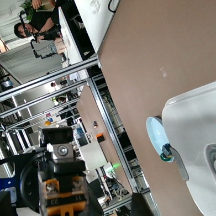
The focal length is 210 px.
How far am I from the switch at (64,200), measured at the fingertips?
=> 0.3 in
